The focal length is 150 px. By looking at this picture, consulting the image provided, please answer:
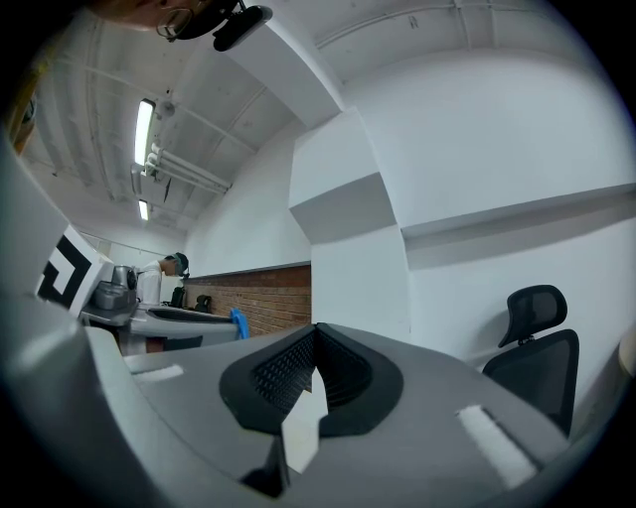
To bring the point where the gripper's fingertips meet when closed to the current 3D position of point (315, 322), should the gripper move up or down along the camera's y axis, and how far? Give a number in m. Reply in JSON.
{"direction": "down", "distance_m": 0.269}

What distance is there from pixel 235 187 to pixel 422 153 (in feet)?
7.392

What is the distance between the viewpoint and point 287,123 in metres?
1.472

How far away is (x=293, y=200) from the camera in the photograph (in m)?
0.650

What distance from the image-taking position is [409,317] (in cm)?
42.3

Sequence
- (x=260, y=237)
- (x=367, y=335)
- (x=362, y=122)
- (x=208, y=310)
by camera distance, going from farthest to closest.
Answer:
(x=208, y=310), (x=260, y=237), (x=362, y=122), (x=367, y=335)

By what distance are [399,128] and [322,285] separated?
35.17 inches

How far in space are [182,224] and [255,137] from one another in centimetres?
422.7

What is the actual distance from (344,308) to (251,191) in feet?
4.922

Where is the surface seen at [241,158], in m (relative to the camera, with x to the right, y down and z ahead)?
(-1.155, -1.434, 1.941)

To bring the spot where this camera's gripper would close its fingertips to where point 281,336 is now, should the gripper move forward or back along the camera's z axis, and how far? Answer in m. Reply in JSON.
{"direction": "back", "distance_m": 0.023}

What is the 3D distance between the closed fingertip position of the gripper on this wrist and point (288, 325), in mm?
1016

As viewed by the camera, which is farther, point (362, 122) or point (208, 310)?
point (208, 310)

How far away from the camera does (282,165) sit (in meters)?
1.227

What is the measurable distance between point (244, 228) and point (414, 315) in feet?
4.834

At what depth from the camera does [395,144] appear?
1.943ft

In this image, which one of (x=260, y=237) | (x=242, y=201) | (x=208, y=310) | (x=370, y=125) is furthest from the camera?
(x=208, y=310)

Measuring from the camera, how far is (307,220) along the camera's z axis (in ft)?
2.171

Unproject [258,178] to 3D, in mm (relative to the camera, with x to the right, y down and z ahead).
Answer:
(-635, -800, 1475)

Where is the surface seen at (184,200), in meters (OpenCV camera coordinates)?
(-3.235, -1.231, 2.833)

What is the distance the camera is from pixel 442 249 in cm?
53.9

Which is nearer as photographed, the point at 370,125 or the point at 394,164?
the point at 394,164

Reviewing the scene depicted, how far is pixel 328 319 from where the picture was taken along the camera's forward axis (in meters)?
0.599

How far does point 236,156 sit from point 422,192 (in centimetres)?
248.1

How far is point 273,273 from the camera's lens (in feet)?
3.889

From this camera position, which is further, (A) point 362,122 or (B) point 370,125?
(B) point 370,125

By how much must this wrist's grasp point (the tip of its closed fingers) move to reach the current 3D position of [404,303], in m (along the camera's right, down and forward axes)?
(0.300, 0.121, 0.338)
